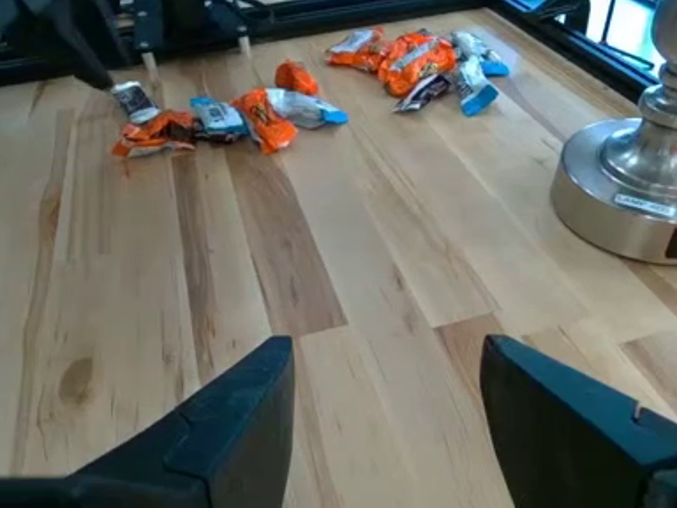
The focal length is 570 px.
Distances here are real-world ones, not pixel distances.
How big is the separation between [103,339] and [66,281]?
0.07 meters

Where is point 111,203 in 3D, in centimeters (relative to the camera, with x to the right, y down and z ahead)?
(-17.4, -3.9, 44.1)

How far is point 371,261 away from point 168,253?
0.14 m

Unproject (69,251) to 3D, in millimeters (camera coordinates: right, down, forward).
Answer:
(-188, -2, 399)

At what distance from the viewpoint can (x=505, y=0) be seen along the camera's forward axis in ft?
2.26

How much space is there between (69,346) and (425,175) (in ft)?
0.90

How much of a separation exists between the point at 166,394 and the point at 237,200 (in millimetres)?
175

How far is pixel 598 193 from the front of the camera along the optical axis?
361mm

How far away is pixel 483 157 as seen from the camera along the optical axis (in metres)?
0.46

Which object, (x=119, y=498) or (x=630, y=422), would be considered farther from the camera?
(x=630, y=422)

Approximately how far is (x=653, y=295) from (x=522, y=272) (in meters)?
0.08

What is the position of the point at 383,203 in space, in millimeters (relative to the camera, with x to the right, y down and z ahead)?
(33, -37, 421)

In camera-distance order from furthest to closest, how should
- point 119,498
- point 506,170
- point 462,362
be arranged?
point 506,170
point 462,362
point 119,498

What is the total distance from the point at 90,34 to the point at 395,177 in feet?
0.83

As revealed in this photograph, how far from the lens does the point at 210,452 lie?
0.206 ft

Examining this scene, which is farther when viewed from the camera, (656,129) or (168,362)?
(656,129)

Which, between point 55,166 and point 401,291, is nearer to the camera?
point 401,291

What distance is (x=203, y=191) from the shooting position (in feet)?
1.46

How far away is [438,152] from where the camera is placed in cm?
47.0

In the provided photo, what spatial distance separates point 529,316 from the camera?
329mm

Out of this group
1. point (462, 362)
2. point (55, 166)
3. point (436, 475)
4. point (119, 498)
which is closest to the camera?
point (119, 498)

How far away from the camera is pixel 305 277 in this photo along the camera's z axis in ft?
1.20

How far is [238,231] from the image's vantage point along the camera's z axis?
15.95 inches
